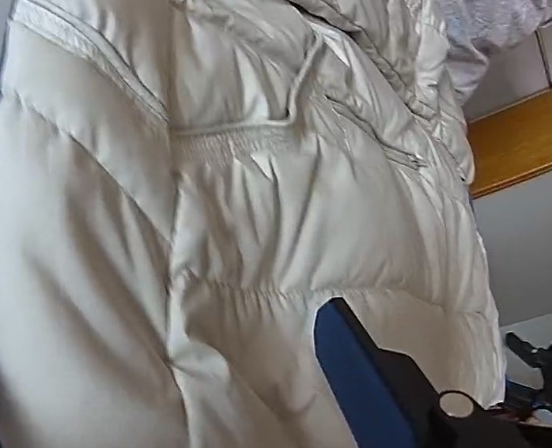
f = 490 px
**I'd like the distance from the camera to point 509,340. Give it in metres. Format: JSON**
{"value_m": 0.534}

**Which lies at a shorter distance from the camera: point 354,106 or point 550,280? Format: JSON**
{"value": "point 354,106"}

**Tell me how far into the scene point 437,221 sits, measured from the camera. Give it in metres. Format: JSON**
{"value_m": 0.310}

**How far away does point 134,103 sit from the point where this was shot? Give it in metres. Format: JSON**
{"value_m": 0.131}

**Is point 464,342 in excess of 0.16 meters from the lens? Format: JSON**
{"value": true}

**Estimate the true distance between point 134,103 and point 464,342. Give it in metres. Format: JSON**
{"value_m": 0.320}

**Compute the depth of point 444,276 in camera coordinates. Give it in metres. Format: JSON**
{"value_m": 0.307}

